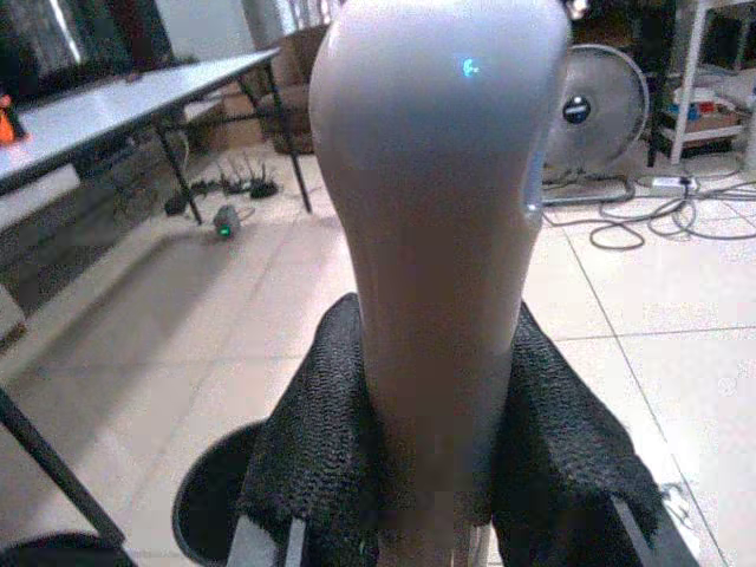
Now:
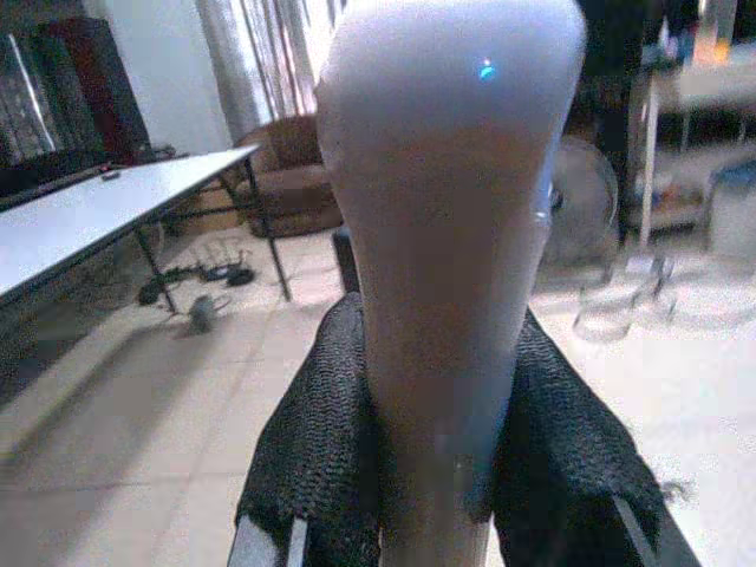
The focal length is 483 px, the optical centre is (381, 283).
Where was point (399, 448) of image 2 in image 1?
on the gripper
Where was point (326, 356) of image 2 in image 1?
on the gripper
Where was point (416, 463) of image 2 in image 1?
on the gripper
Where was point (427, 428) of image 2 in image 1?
on the gripper
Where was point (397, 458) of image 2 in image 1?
on the gripper
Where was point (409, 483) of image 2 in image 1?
on the gripper
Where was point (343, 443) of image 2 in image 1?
on the gripper
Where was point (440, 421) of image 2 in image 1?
on the gripper
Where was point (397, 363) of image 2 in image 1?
on the gripper
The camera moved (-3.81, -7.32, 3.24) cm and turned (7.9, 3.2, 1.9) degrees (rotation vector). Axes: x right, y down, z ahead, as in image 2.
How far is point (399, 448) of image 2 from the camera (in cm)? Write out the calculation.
Match in image 1: it moves with the camera, so can't triangulate
Depth by eye ~ 6.5 cm
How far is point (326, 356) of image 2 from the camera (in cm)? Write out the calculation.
Match in image 1: it moves with the camera, so can't triangulate
Depth by eye ~ 6.9 cm
